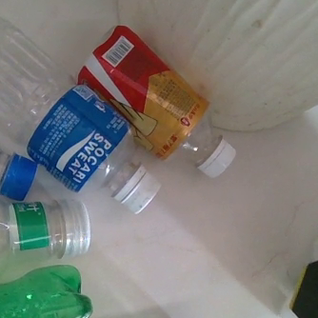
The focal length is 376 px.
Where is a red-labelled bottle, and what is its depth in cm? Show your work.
Location: (144, 93)
Edge pixels: (95, 50), (224, 168)
Span in pixels = √((224 − 95)² + (168 − 50)²) = 175 px
True span ≈ 12.9 cm
Distance = focal length × true span / span in pixels = 376 × 12.9 / 175 = 27.7 cm
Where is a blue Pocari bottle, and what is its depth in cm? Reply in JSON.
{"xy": [77, 147], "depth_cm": 23.7}
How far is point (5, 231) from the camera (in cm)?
22.6
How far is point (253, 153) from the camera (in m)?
0.348
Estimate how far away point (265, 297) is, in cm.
32.0
